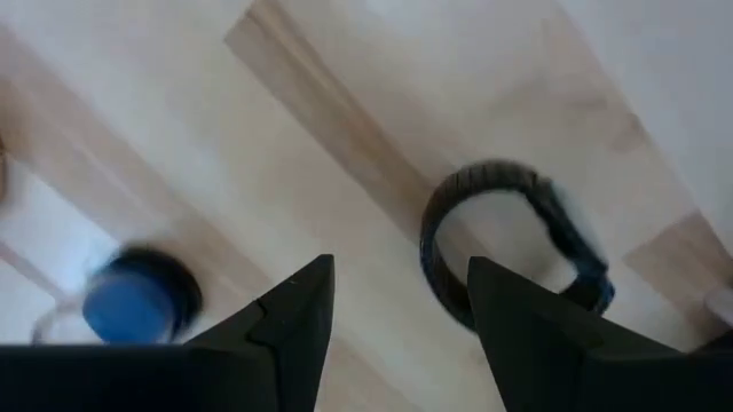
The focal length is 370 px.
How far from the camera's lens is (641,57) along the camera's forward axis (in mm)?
120

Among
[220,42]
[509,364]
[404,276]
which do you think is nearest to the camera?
[509,364]

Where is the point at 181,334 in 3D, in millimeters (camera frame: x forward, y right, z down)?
(155, -78, 53)

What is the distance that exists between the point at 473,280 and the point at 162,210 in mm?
120

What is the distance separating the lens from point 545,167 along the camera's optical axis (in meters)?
0.133

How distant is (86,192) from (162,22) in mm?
74

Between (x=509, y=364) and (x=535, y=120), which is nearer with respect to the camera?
(x=509, y=364)

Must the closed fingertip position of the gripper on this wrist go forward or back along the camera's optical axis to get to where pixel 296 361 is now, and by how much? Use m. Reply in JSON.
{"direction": "back", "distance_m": 0.039}

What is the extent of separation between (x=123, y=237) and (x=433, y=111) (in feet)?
0.435

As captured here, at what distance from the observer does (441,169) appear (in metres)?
0.135

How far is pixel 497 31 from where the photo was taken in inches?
4.69

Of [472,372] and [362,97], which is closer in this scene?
[362,97]

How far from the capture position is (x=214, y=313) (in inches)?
6.36

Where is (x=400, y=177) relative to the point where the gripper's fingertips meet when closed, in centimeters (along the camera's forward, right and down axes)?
(2.8, 0.2, -2.9)

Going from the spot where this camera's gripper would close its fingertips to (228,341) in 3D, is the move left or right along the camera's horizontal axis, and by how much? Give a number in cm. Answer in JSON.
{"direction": "left", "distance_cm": 3.3}

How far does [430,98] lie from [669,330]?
0.140m

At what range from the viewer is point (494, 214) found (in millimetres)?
140

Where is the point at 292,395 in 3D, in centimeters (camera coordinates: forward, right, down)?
(6.9, -1.4, 3.5)

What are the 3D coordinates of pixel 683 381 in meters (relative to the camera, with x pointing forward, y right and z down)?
(0.042, 0.036, 0.020)

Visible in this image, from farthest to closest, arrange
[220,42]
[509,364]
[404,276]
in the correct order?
1. [404,276]
2. [220,42]
3. [509,364]

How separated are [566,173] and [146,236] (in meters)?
0.164

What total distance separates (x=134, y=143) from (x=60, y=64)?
35mm

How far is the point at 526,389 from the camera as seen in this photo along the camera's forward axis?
0.075m

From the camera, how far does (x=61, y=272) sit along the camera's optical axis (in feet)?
0.520

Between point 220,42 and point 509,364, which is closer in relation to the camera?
point 509,364

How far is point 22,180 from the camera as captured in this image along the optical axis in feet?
0.474

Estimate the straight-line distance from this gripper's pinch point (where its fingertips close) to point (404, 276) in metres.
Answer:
0.043
